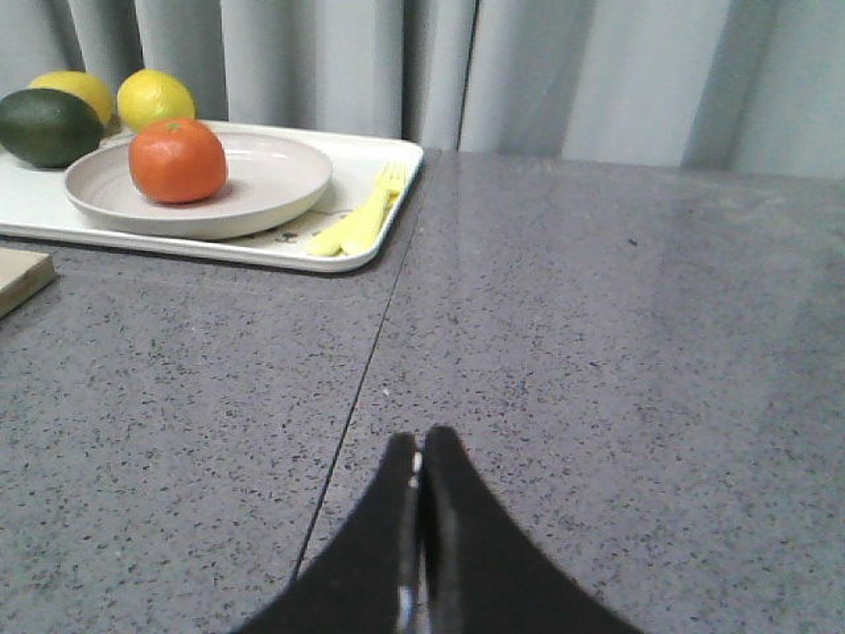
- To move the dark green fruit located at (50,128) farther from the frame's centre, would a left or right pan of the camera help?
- Right.
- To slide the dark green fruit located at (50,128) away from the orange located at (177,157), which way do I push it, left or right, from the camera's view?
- Left.
